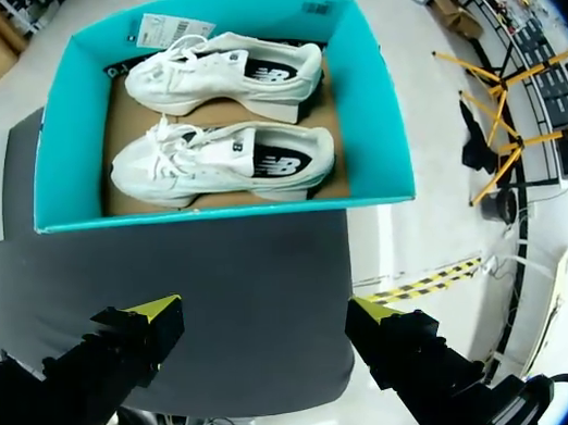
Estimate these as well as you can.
[request] Checking: how far is the teal shoebox seen at (79,127) from my camera right now? In mm, please. No need to be exact.
[reply] 216
[request] The spot at pixel (73,150) or the spot at pixel (322,88): which one is farther away from the camera?
[reply] spot at pixel (322,88)
[request] I want to know how far the spot at pixel (409,262) is from the spot at pixel (433,188). In mm, please. No need to be exact.
[reply] 493
[request] i need the depth for the spot at pixel (261,76)
In mm, please. No need to be exact.
[reply] 284
[request] Camera-to-spot at pixel (224,54) range? In mm, please. No need to be exact.
[reply] 236
[request] Which sits closer to the camera, the spot at pixel (433,188) or the spot at pixel (298,357), in this frame?
[reply] spot at pixel (298,357)
